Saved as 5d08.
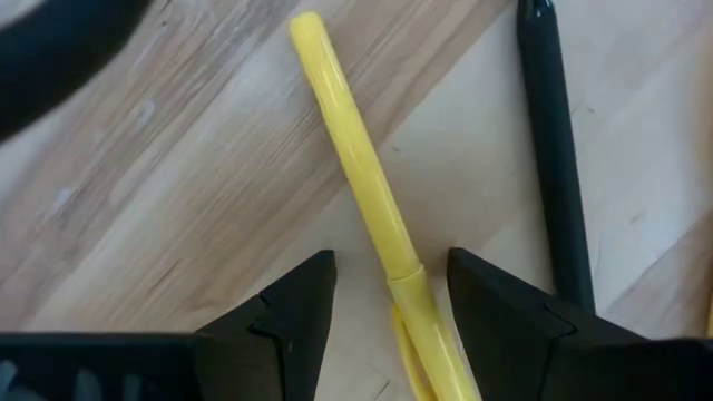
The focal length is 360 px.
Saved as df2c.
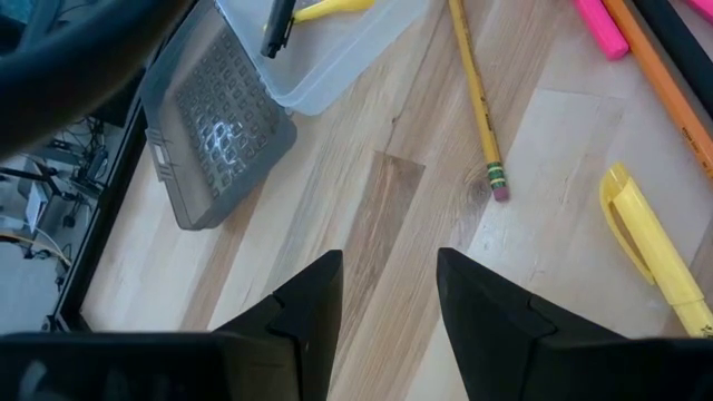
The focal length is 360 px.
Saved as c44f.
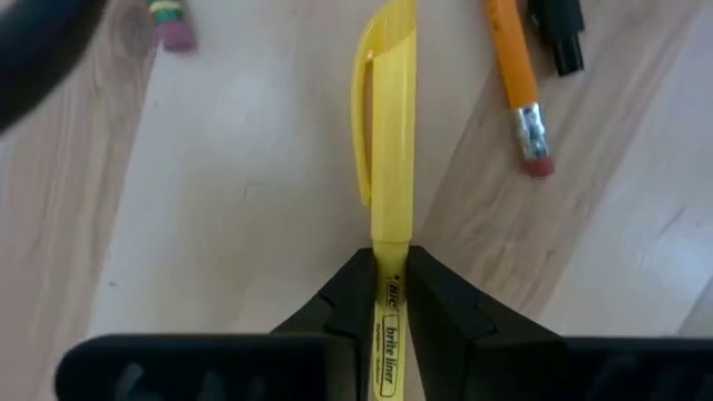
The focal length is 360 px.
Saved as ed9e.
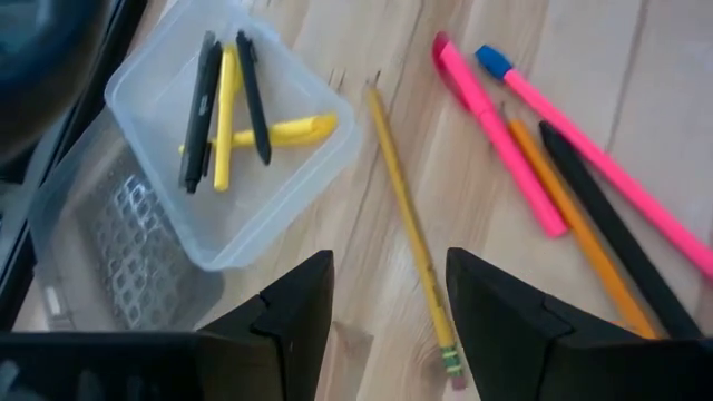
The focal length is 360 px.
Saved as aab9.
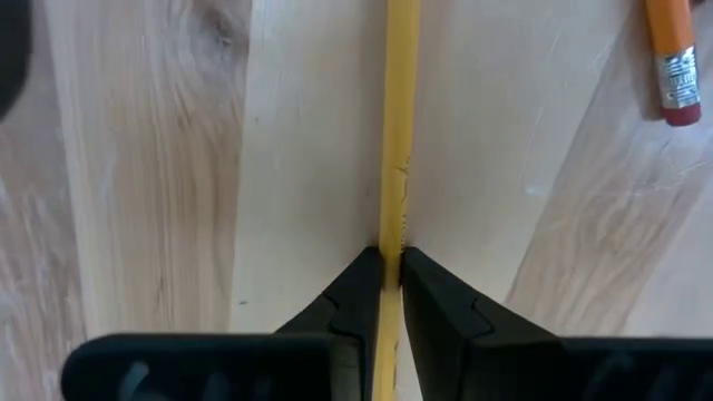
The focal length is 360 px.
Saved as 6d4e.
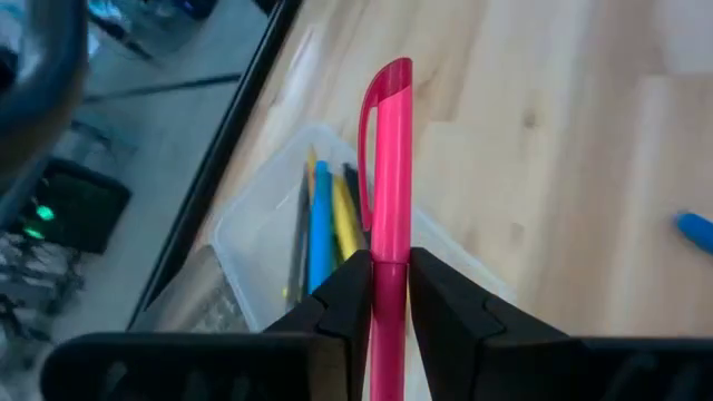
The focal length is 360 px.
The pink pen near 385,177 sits 2.8 cm from the gripper's fingertips.
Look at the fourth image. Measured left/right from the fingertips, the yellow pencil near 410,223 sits 1.9 cm right.
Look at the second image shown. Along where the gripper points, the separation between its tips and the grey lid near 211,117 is 26.8 cm.
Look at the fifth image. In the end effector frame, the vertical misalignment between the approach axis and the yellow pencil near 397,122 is 4.5 cm up.
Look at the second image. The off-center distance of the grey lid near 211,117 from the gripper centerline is 15.7 cm left.
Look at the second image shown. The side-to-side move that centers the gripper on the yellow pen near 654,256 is 11.3 cm right.
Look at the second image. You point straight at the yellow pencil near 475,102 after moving 5.7 cm right and 3.9 cm up.
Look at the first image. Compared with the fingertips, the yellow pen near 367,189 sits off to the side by 0.8 cm left.
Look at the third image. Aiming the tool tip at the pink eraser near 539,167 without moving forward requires 3.4 cm right and 3.4 cm up.
